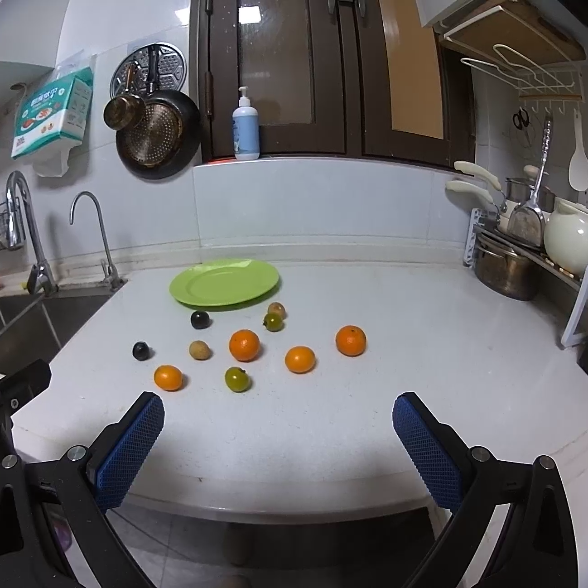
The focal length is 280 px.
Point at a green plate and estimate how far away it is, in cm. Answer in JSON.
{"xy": [224, 282], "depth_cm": 57.0}
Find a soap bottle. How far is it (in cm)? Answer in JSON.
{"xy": [245, 116], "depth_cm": 51.5}
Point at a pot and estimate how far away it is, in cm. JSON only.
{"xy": [506, 272], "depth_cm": 47.3}
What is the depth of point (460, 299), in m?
0.490
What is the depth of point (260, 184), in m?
0.595
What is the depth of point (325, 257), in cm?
66.6
